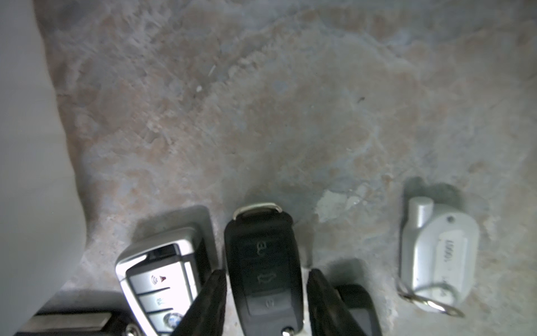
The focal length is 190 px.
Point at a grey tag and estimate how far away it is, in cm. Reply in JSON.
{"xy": [436, 255], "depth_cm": 8.6}
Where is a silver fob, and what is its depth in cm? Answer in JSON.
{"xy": [163, 273], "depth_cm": 8.7}
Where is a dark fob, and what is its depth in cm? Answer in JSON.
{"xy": [358, 302], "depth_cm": 9.3}
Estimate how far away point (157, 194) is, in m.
0.09
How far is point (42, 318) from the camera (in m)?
0.10
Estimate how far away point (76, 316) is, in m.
0.10
